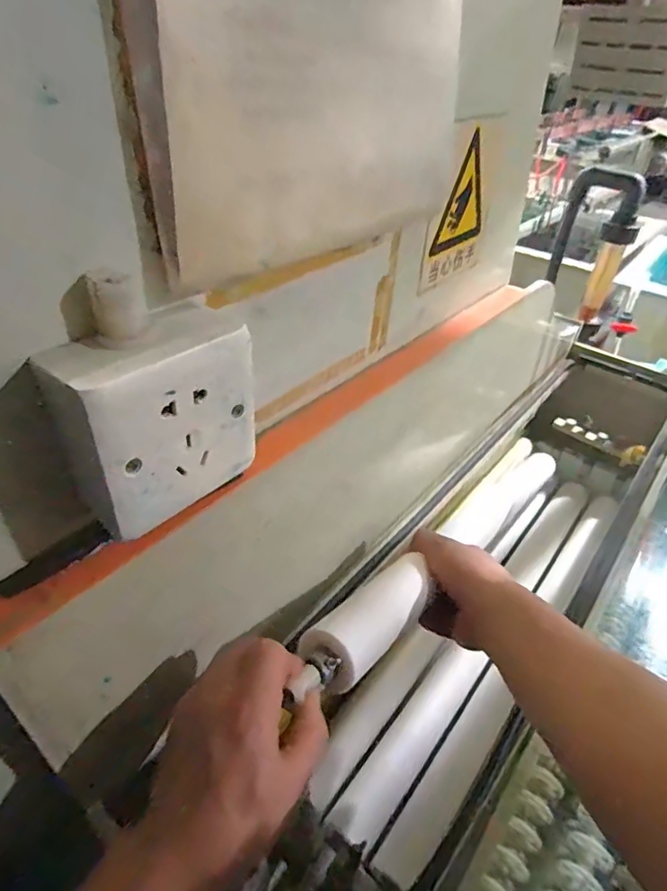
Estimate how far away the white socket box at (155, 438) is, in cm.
24.7
